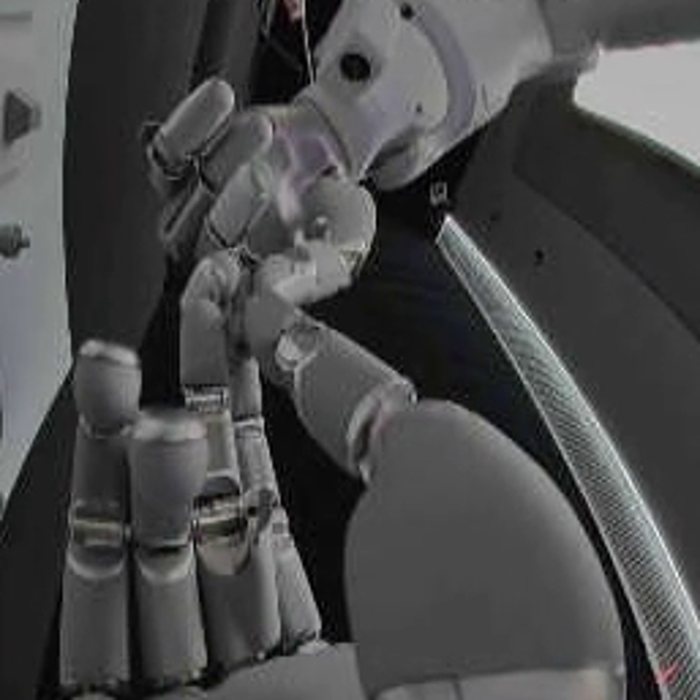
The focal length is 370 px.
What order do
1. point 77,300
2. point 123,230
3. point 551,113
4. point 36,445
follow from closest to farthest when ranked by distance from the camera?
1. point 36,445
2. point 77,300
3. point 123,230
4. point 551,113

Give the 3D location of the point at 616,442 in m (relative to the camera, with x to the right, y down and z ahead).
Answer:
(1.177, 0.273, 1.345)

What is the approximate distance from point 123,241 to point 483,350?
5.528 ft

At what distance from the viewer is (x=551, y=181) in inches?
74.46

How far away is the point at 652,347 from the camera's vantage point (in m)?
1.27

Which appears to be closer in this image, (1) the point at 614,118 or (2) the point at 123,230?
(2) the point at 123,230

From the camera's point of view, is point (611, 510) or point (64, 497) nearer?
point (64, 497)

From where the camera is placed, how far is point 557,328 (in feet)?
5.82

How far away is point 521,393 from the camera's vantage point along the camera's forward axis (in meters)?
1.65

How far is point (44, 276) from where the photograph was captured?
0.683 feet

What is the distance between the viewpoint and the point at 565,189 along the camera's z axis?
5.885 feet

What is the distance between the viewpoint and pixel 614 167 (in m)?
1.50

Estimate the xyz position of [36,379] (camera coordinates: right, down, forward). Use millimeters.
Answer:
(-235, 7, 213)

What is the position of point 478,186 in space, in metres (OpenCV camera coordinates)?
(0.915, -0.962, 2.510)

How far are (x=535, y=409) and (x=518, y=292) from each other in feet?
2.26

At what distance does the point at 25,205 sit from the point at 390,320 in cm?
148.4

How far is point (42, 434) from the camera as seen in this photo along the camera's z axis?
23.3cm

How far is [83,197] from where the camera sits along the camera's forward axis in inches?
10.01

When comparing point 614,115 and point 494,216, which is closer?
point 614,115

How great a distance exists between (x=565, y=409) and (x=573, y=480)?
26.9 cm

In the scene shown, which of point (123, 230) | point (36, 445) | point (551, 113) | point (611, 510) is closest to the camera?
point (36, 445)

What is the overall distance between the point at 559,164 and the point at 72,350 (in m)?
2.28

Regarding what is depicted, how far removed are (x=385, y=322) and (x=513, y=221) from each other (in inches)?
47.42
